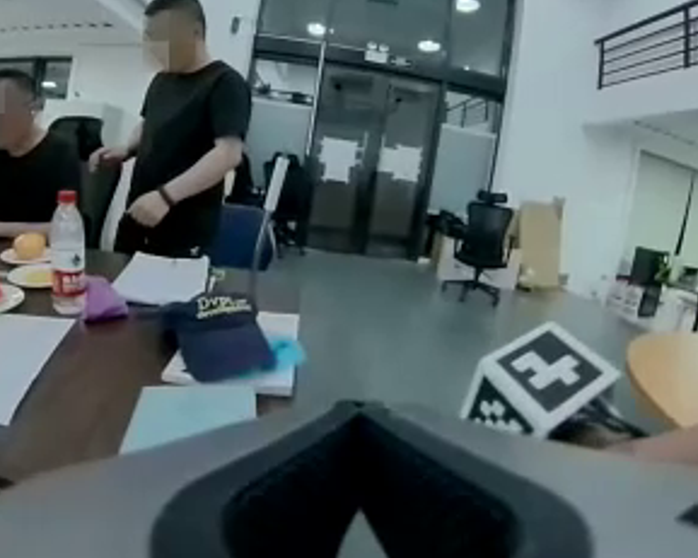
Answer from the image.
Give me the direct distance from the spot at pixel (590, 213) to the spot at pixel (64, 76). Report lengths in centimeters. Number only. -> 640.4
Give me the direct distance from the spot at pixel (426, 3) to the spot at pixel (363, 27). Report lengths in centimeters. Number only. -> 85.1
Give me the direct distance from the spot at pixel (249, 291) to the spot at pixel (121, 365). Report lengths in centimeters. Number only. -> 40.3
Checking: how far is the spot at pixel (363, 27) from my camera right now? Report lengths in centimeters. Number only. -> 352.0
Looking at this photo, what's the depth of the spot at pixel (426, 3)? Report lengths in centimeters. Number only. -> 348.5
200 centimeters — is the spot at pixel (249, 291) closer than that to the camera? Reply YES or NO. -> YES
